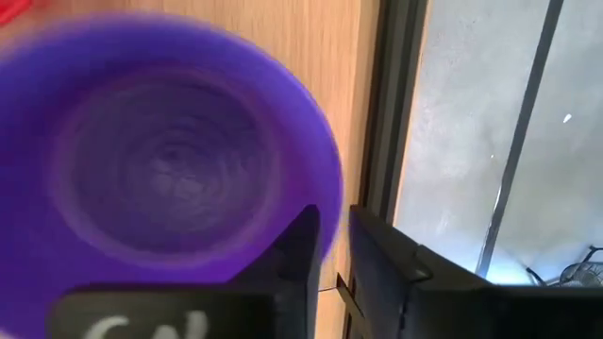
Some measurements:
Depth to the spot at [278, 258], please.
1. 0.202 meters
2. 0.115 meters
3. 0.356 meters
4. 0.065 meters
4.

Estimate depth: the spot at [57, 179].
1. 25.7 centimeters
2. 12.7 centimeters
2.

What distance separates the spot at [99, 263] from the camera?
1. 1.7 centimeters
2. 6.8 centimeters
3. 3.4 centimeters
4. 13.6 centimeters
4.

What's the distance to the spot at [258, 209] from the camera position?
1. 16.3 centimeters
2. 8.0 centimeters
1.

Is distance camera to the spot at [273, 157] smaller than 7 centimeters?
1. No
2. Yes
1.

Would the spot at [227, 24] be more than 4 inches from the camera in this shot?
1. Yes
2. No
1.

